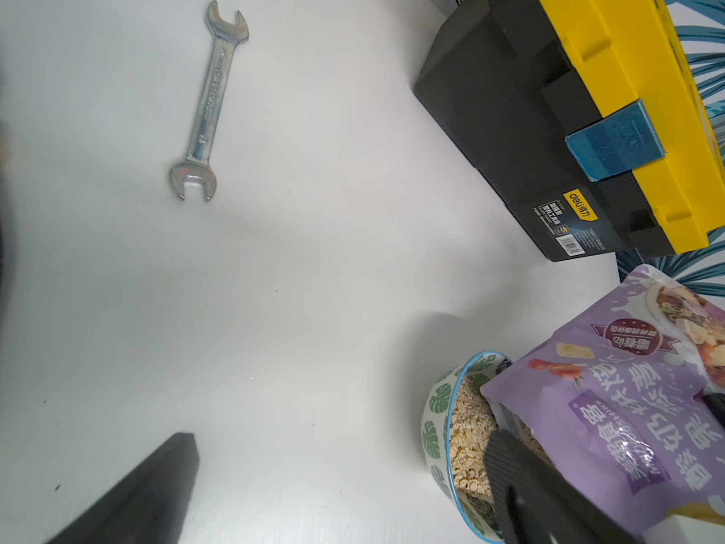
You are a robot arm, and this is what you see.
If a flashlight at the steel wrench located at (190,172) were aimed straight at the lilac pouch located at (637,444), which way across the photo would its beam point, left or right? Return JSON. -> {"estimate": "right"}
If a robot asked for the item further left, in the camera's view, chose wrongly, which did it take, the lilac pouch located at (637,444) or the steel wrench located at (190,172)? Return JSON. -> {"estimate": "the lilac pouch"}
